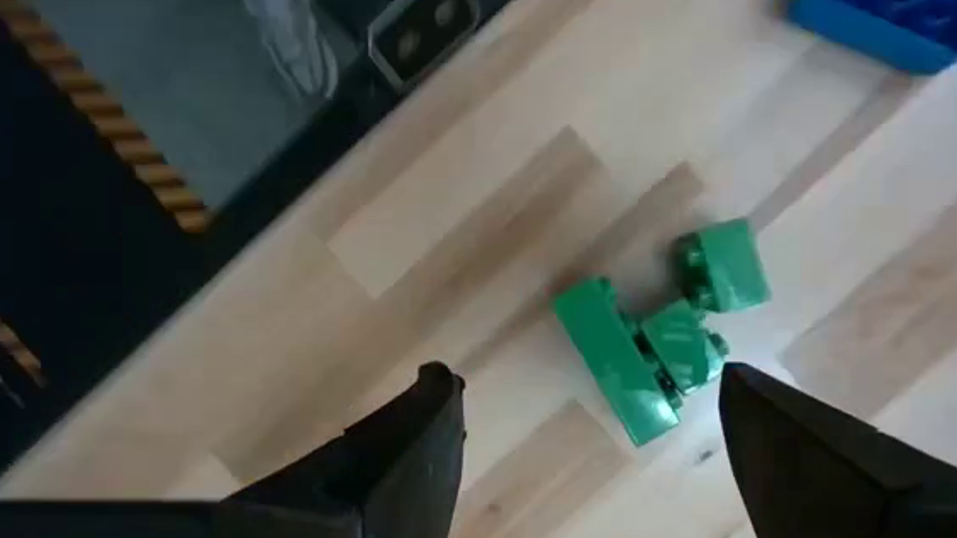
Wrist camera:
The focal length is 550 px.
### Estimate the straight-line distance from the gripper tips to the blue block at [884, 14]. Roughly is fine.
roughly 20 cm

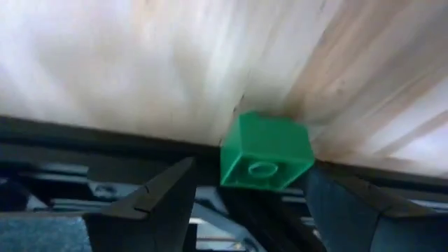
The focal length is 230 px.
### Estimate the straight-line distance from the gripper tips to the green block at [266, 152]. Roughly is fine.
roughly 3 cm

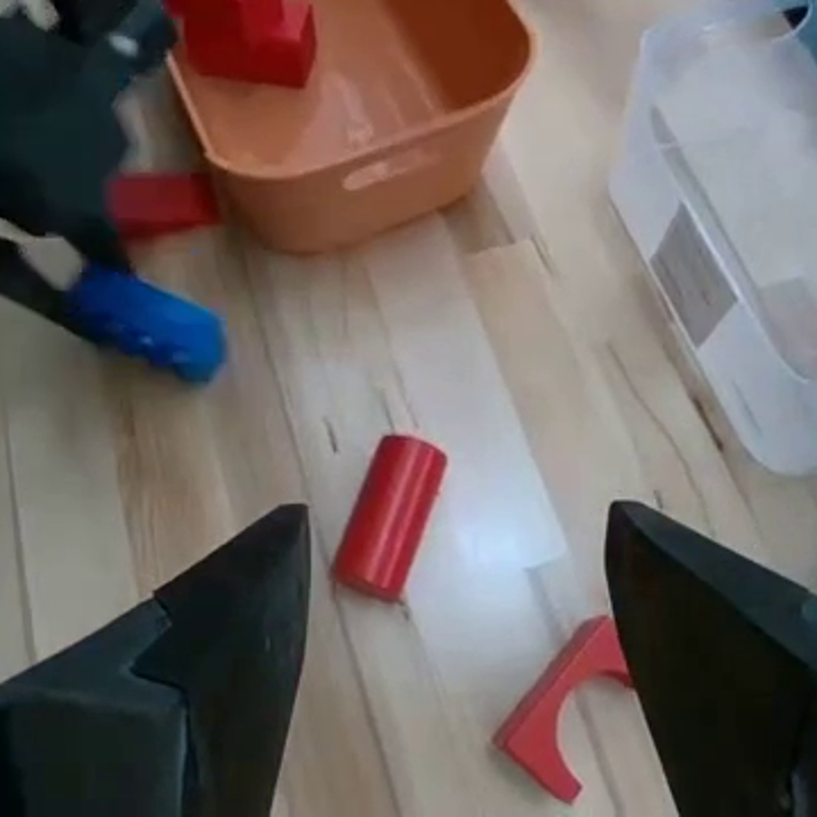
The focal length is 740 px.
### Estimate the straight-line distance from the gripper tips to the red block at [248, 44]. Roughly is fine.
roughly 33 cm

